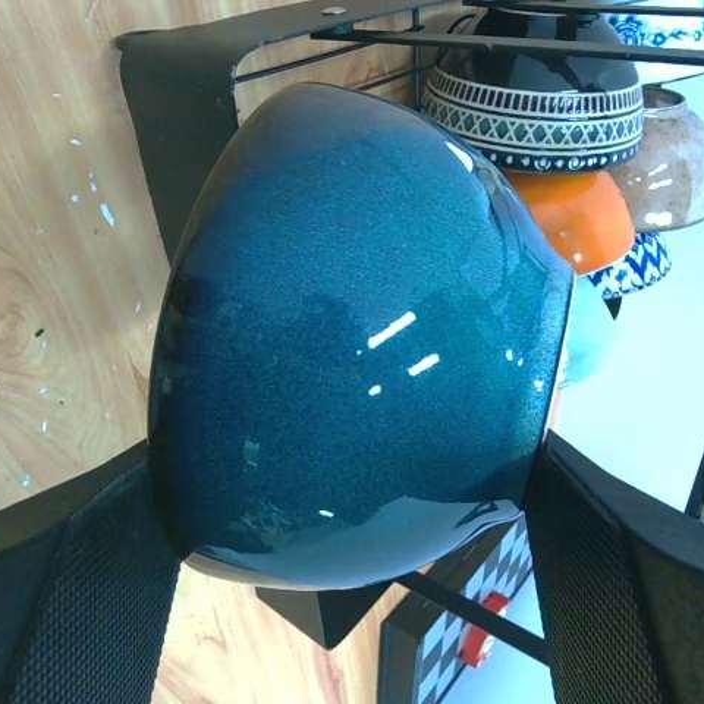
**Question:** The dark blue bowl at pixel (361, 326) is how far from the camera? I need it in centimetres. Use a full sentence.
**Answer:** Along the camera's viewing axis, the dark blue bowl at pixel (361, 326) is 10.4 cm out.

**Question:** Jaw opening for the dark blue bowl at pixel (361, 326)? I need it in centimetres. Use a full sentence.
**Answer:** The dark blue bowl at pixel (361, 326) is roughly 7.3 cm across.

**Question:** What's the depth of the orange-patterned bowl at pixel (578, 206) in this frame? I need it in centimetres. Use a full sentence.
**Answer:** The orange-patterned bowl at pixel (578, 206) appears at a camera distance of 30.9 cm.

